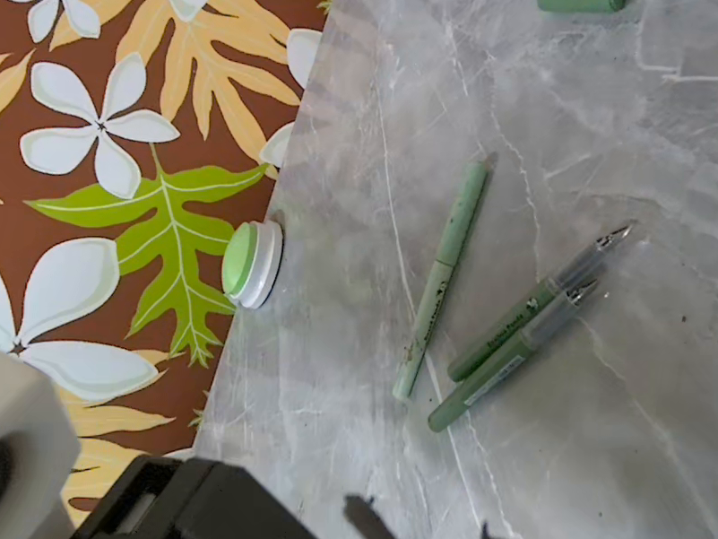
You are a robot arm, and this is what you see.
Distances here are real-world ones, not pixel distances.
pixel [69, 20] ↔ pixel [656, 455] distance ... 66 cm
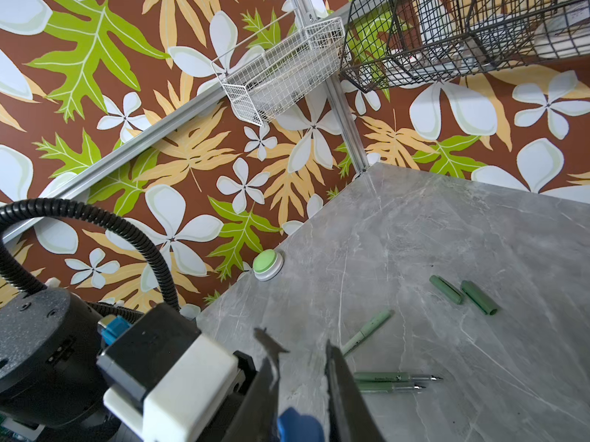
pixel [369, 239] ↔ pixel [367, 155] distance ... 36 cm
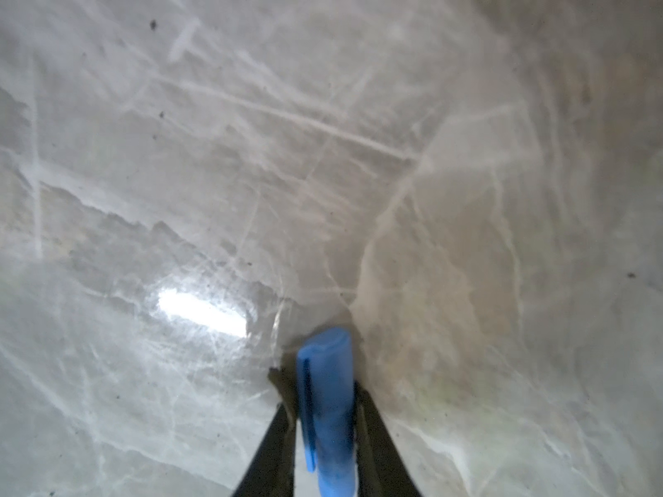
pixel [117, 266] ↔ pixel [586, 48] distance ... 14 cm
